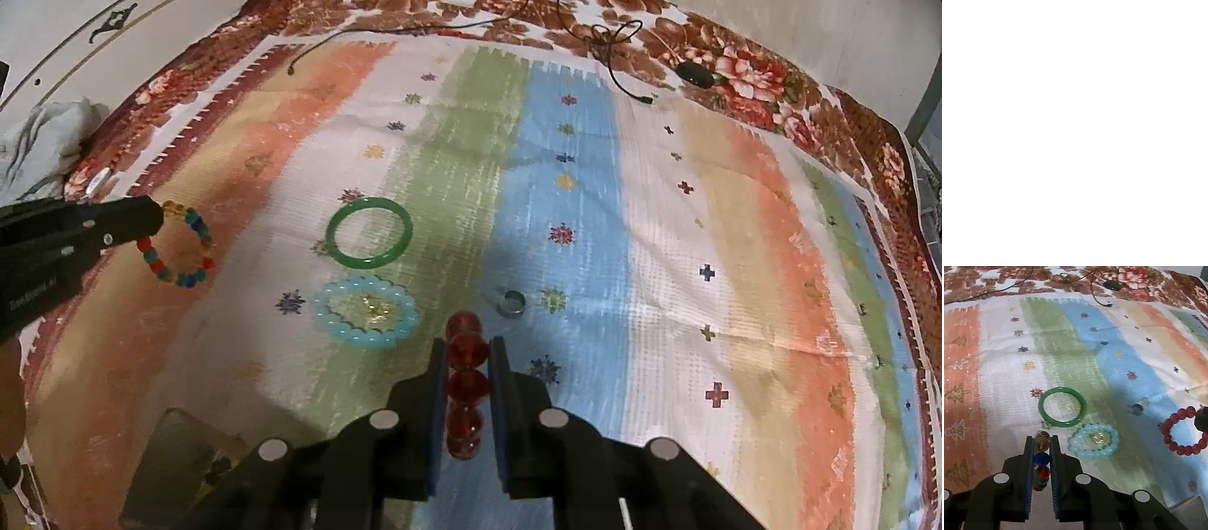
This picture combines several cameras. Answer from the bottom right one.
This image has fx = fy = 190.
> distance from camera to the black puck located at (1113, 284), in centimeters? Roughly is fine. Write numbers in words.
seventy-one centimetres
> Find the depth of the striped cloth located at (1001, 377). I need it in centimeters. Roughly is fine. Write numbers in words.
thirty centimetres
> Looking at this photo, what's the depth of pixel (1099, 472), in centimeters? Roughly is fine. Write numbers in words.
twenty-four centimetres
